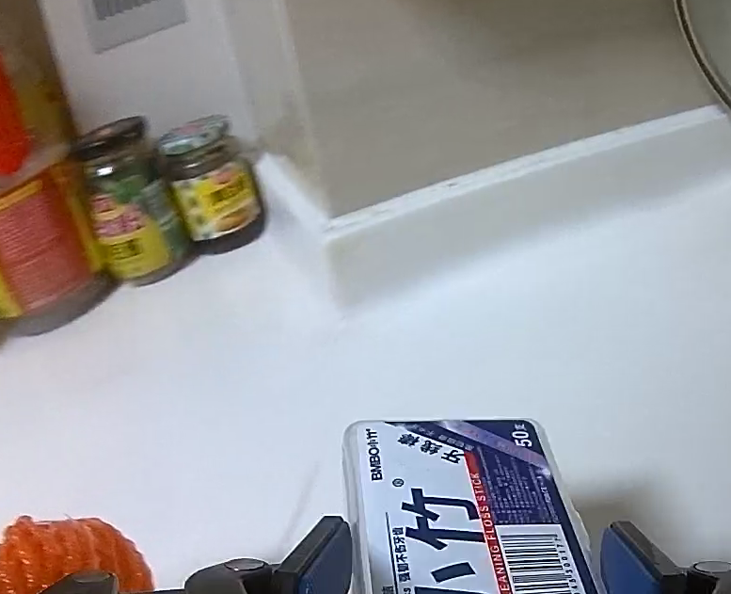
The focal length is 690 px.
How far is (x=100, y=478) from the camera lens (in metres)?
0.358

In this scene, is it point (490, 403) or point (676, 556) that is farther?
point (490, 403)

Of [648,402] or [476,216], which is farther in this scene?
[476,216]

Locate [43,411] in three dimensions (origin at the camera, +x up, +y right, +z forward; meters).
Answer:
(-0.071, -0.217, 0.431)

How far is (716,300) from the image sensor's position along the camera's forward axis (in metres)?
0.367

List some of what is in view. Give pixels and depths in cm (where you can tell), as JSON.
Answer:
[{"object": "clear plastic dental floss box", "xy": [470, 544]}, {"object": "orange ball", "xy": [61, 549], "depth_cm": 18.3}]

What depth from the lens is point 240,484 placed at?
0.327 metres

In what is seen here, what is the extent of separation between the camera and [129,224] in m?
0.525

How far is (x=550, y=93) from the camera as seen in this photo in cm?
43.1

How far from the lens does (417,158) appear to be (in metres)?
0.420

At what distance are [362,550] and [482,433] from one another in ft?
0.145

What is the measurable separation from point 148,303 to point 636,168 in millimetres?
372

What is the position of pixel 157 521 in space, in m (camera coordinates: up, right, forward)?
(-0.105, -0.103, 0.318)

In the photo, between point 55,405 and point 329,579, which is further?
point 55,405

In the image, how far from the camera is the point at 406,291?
43.5cm

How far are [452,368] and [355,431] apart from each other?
0.695 ft

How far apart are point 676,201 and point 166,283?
395 mm

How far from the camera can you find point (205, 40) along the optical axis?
1.841 feet
